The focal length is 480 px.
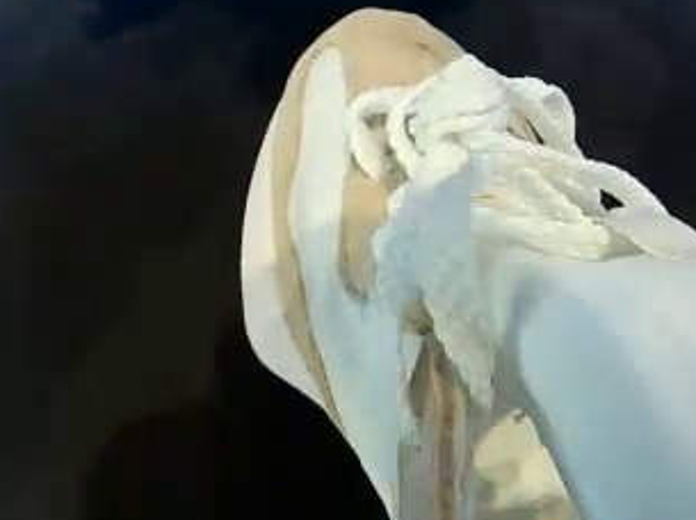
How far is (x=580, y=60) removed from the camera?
23.1cm

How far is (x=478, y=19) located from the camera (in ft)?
0.779

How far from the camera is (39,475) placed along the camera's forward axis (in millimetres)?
174

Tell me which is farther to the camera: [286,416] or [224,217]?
[224,217]

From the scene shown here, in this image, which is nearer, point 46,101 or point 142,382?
point 142,382

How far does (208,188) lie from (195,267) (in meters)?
0.037

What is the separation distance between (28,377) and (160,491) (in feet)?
0.283

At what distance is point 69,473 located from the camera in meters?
0.174

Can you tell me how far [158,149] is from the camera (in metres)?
0.216

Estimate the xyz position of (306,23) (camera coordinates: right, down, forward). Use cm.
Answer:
(-2.6, -12.7, 23.7)

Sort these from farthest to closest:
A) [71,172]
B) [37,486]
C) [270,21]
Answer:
[270,21], [71,172], [37,486]

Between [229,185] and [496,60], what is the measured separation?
145 mm

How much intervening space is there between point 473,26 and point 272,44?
0.105 meters

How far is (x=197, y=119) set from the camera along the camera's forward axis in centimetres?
22.0

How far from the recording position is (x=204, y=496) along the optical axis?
0.171 metres

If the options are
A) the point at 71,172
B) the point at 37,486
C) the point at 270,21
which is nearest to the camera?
the point at 37,486

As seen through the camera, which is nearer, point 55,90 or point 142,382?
point 142,382

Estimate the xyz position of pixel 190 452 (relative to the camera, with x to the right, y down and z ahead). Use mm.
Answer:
(-66, 74, 176)

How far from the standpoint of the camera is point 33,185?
8.48 inches

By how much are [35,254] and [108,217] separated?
1.79 inches

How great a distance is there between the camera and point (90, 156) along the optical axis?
0.218 metres

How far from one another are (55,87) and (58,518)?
22.7cm

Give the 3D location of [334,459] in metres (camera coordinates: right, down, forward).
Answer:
(-0.007, 0.076, 0.175)
